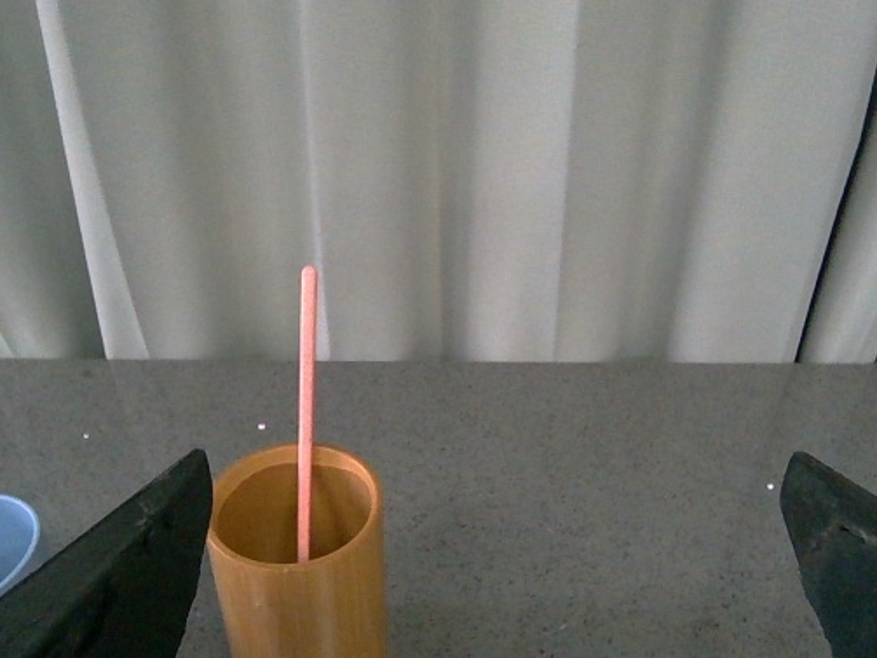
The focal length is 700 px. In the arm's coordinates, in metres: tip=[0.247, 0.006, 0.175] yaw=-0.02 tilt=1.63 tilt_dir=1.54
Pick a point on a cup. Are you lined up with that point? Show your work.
Cup: at (304, 623)
Spot straight below the gripper: below the picture
Offset right in the picture ≈ -0.065 m
Offset up in the picture ≈ 0.131 m
Picture right, in the arm's axes = (cos(yaw), sin(yaw)) = (cos(-0.02), sin(-0.02)) = (1.000, -0.020)
Picture up, in the arm's axes = (-sin(yaw), cos(yaw)) = (0.020, 1.000)
Move = offset right × picture right + offset up × picture up = -0.065 × (1.000, -0.020) + 0.131 × (0.020, 1.000) = (-0.062, 0.132) m
Goal = tip + move = (0.247, 0.006) + (-0.062, 0.132) = (0.185, 0.138) m
Distance to move = √((-0.062)² + 0.132²) = 0.146 m
Lined up (within 0.02 m)? 0.146 ≥ 0.02, so no
